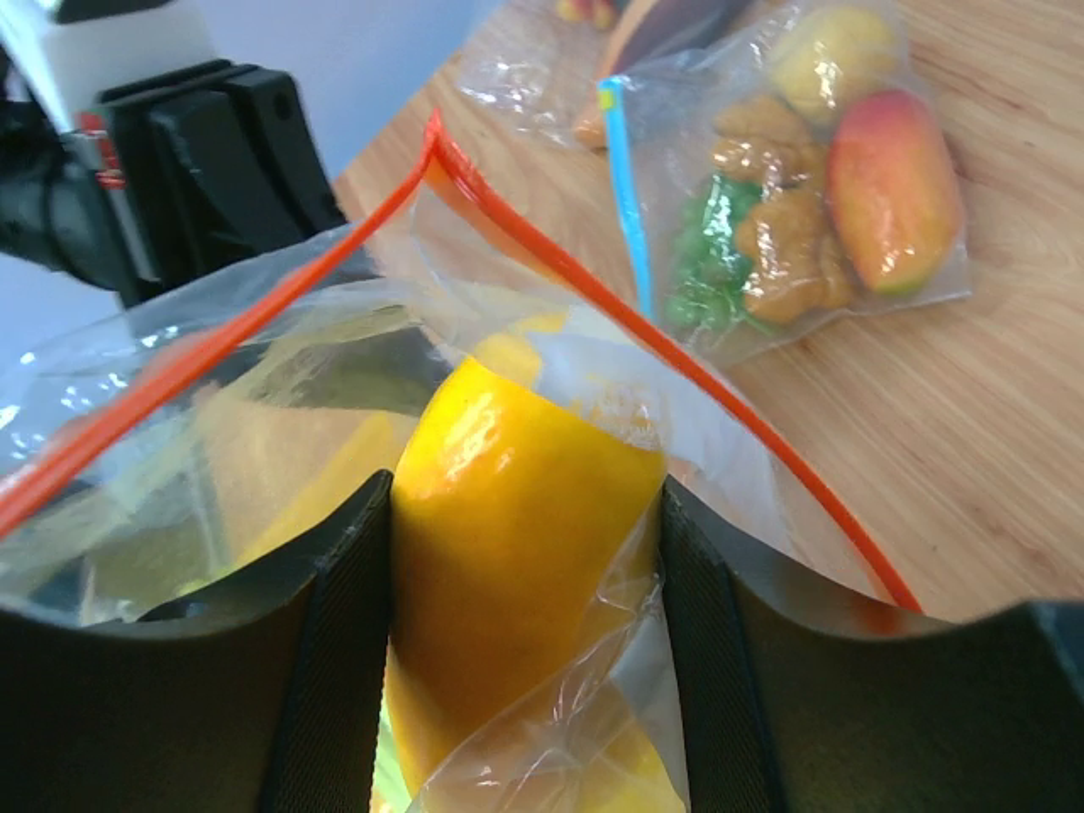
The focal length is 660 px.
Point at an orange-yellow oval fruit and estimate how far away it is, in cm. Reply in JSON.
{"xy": [517, 500], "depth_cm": 11.8}
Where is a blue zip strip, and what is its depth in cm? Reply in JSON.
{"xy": [612, 102], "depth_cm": 43.6}
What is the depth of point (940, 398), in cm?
31.8
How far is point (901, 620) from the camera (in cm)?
7.0
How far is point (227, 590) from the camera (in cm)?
8.3
